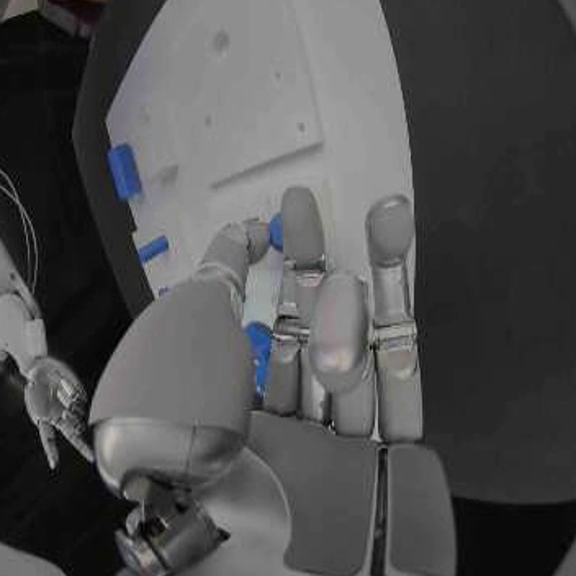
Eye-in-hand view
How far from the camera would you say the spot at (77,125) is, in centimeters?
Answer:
The depth is 34.4 cm.
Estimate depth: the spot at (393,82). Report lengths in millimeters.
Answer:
94 mm, roughly.
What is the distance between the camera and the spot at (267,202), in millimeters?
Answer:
The camera is 160 mm from the spot at (267,202).
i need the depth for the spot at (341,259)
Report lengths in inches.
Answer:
Depth: 6.1 in.
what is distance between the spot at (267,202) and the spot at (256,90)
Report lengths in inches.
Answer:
approx 2.5 in
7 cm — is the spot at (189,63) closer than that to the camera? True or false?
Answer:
False
